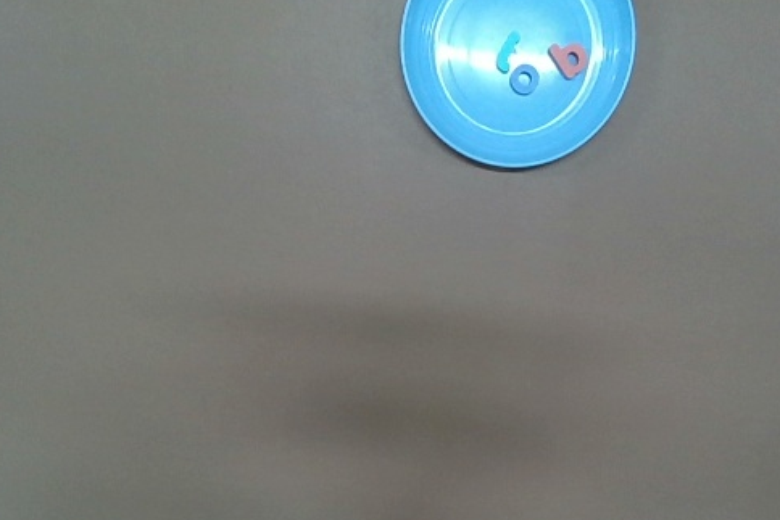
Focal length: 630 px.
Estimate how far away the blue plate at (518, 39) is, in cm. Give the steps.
Actual size ≈ 19.5 cm
Opposite edges: (402, 59), (632, 59)
Size in pixels = 632 - 402 = 230 px
Depth = focal length * actual size / size in pixels = 630 * 19.5 / 230 = 53.4 cm
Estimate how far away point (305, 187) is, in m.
0.58
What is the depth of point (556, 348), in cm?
61.8
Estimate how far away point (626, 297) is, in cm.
60.4
